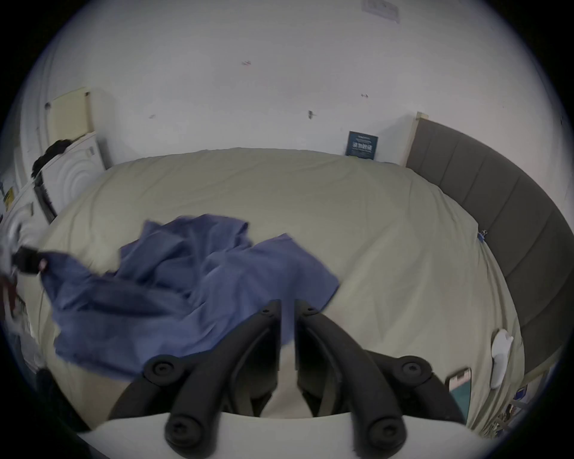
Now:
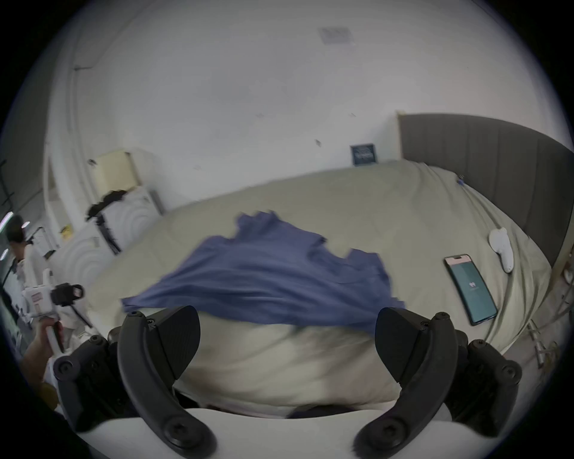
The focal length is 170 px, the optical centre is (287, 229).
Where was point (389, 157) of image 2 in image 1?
[390, 158]
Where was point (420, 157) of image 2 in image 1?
[434, 178]
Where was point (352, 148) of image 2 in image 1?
[352, 134]
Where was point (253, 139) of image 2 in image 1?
[226, 90]
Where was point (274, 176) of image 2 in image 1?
[241, 143]
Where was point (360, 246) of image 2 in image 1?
hidden
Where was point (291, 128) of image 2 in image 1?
[280, 86]
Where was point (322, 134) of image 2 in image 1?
[318, 105]
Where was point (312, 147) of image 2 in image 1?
[301, 118]
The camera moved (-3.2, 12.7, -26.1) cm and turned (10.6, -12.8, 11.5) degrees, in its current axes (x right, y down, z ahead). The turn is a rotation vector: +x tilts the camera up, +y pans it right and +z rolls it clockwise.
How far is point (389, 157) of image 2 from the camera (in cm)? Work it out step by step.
In image 1: (390, 158)
Lens distortion: too large to triangulate
Depth ≈ 102.2 cm
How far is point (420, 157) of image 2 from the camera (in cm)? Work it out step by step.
In image 1: (434, 178)
Lens distortion: too large to triangulate
Depth ≈ 69.0 cm
